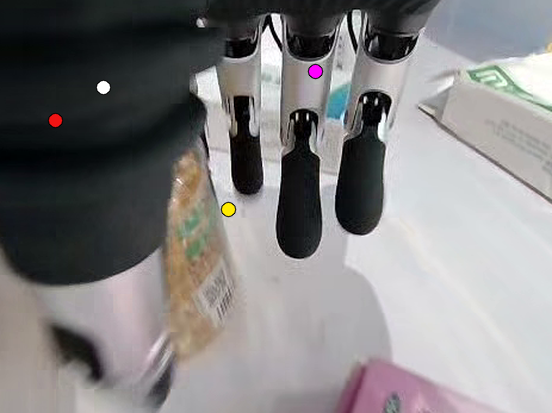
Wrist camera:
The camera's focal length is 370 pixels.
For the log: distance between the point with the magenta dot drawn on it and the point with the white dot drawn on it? 89 millimeters.
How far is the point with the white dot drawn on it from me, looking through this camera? 39 millimeters.
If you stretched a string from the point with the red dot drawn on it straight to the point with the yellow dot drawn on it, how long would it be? 145 millimeters.
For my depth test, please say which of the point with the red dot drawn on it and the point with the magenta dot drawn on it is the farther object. The point with the magenta dot drawn on it.
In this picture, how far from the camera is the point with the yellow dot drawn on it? 185 millimeters.
